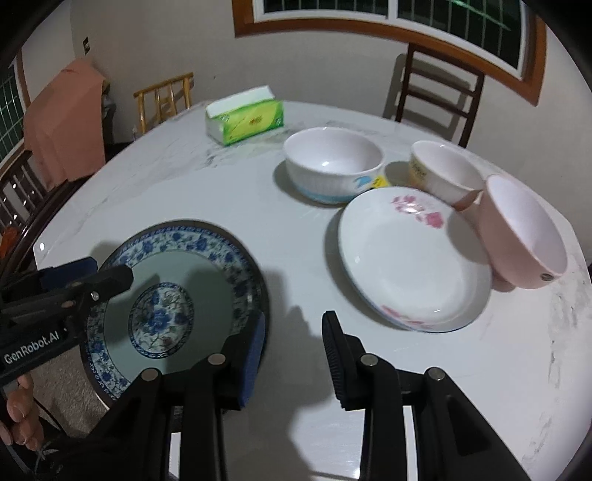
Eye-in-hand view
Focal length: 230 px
Q: For this image, determine the depth of point (x=227, y=354). Answer in inches. Digits only.
A: 3.2
Q: Find the depth of point (x=391, y=195). Answer in inches. Digits only.
A: 9.5
Q: What depth does the camera see point (x=220, y=256) at, in inches? Digits only.
A: 8.0
Q: Say the depth of point (x=125, y=339). Answer in inches. Digits only.
A: 6.4
Q: Is the camera more than 22 in away from point (x=337, y=159)? Reply YES or NO.
A: NO
Q: Which one is deeper in the image, point (x=107, y=224) or point (x=339, y=257)?
A: point (x=107, y=224)
Q: So how far is point (x=339, y=257) from point (x=337, y=159), in inches? Digits only.
A: 5.8
